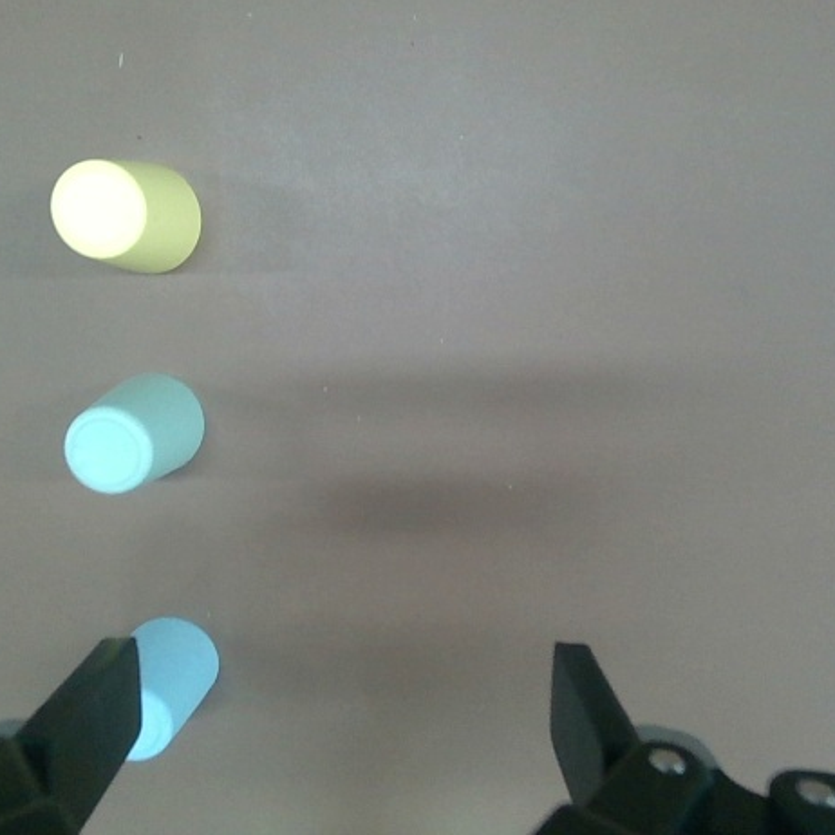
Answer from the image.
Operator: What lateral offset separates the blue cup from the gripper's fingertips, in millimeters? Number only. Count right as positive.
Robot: -147
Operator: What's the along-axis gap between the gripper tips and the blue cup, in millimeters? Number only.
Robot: 306
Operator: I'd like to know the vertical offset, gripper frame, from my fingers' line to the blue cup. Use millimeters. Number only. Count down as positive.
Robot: 171
